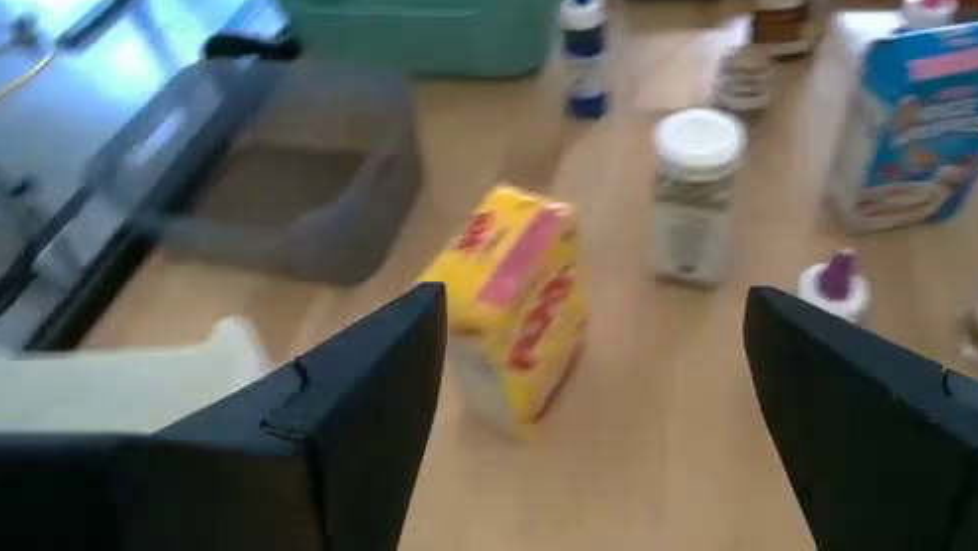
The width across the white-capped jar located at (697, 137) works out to 39 millimetres.
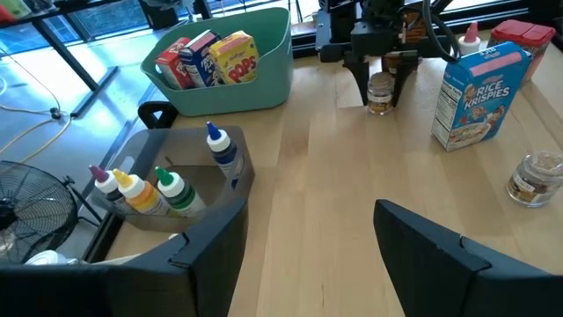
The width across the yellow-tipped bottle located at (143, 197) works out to 35 millimetres.
